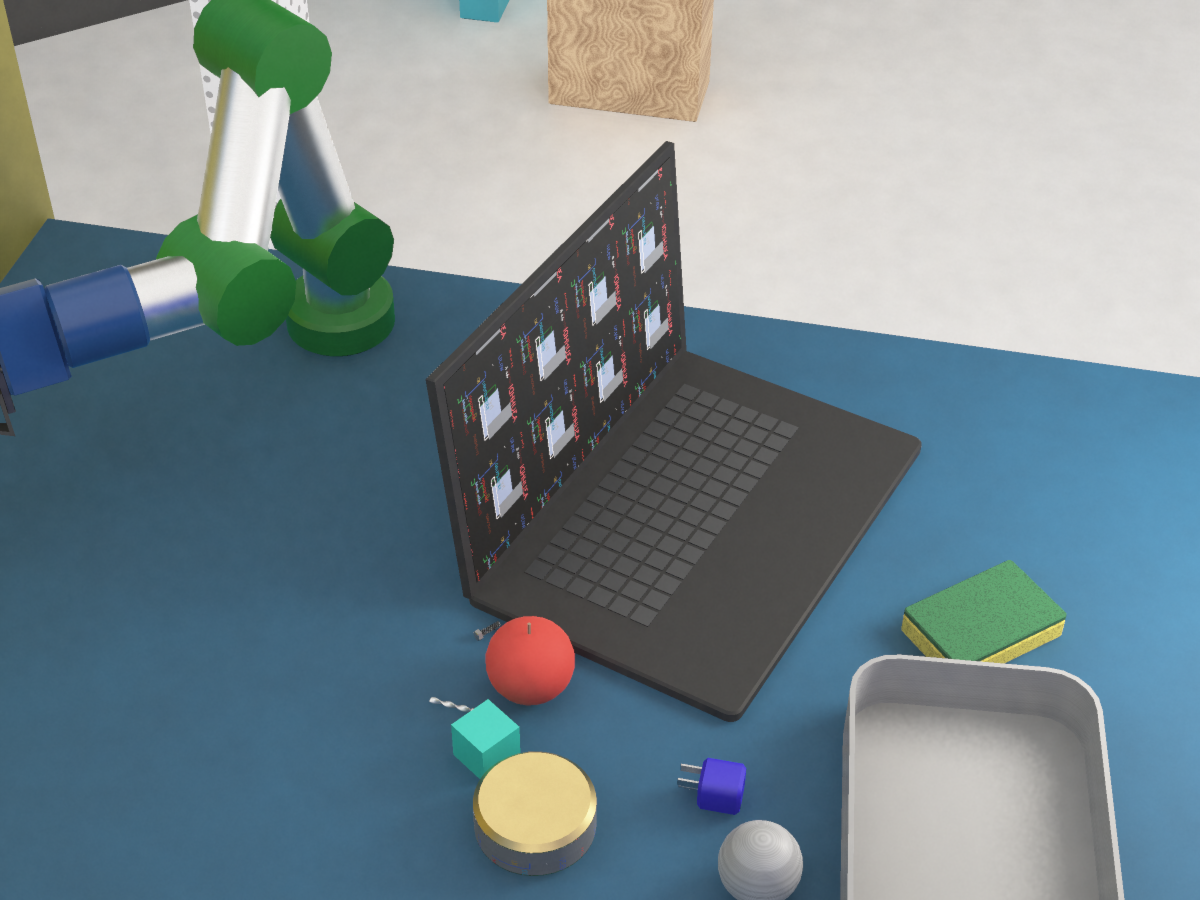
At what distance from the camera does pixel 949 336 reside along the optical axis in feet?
8.909

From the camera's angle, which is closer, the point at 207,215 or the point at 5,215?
the point at 207,215

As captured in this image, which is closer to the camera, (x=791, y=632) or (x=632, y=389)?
(x=791, y=632)

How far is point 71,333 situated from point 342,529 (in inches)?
10.64

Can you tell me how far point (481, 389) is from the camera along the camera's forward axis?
1358 millimetres

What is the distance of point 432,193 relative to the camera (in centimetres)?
297.0

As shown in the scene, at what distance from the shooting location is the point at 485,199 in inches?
116.51

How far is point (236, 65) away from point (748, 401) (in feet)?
1.683

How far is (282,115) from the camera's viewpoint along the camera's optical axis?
4.753 ft

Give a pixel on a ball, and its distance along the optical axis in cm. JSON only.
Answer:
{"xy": [760, 862], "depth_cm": 121.2}

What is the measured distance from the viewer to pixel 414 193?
9.744 feet

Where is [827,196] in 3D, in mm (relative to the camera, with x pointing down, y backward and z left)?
(-407, -2972, -365)

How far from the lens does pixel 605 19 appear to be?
302.8 centimetres

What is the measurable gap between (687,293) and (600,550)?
4.451ft

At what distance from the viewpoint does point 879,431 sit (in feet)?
5.181

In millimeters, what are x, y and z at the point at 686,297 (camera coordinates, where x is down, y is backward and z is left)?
(-229, -2778, -130)

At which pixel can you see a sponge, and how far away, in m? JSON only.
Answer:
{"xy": [985, 617], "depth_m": 1.407}

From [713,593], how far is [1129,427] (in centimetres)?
42.5

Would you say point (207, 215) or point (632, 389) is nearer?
point (207, 215)
